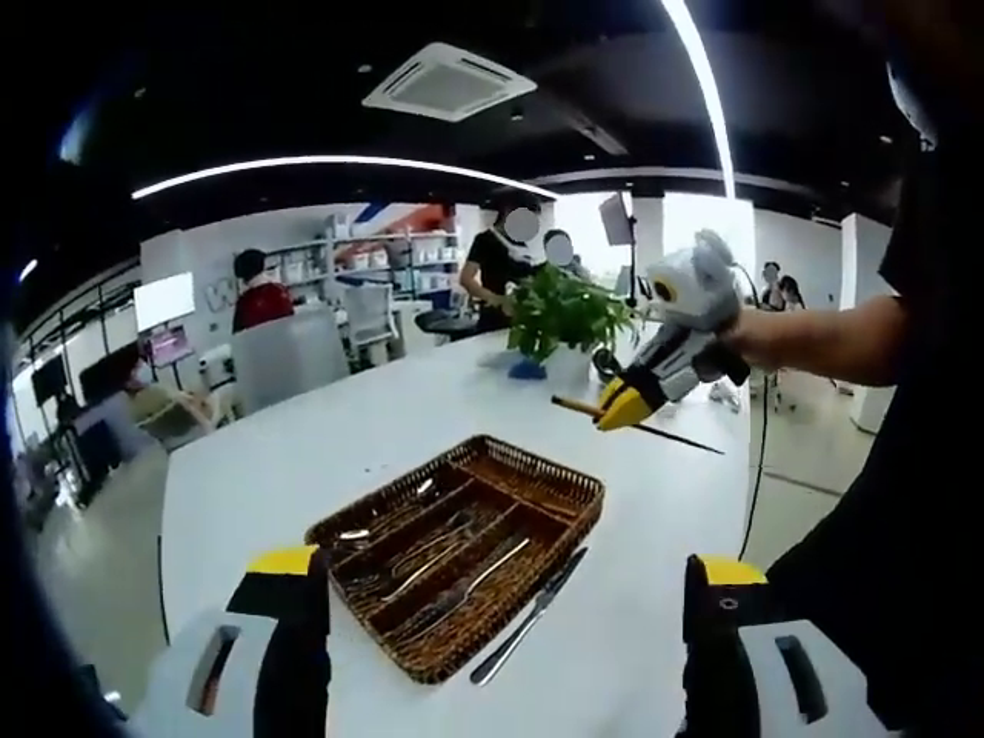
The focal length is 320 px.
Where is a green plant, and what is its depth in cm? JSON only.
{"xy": [558, 311], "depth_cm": 79.1}
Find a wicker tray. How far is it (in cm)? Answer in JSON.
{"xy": [494, 492], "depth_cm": 44.8}
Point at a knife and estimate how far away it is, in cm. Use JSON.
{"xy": [483, 675], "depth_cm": 22.8}
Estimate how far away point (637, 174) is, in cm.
352.4
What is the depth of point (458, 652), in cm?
23.0
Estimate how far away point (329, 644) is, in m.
0.236
